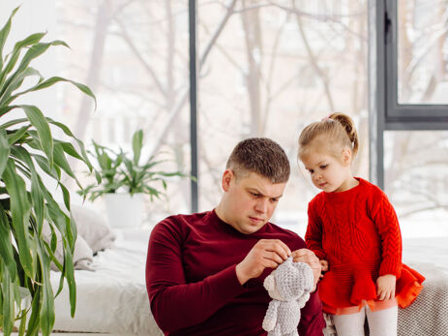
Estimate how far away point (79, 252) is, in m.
2.775
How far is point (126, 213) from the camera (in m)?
4.383
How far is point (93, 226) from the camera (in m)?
3.264
